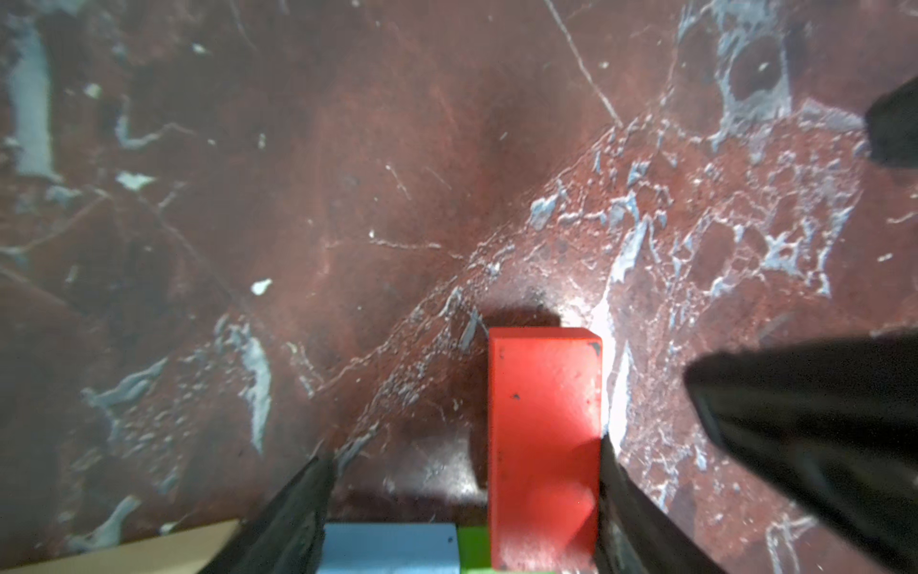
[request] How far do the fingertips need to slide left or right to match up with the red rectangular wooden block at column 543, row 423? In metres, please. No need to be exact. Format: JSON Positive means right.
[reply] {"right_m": 0.02}
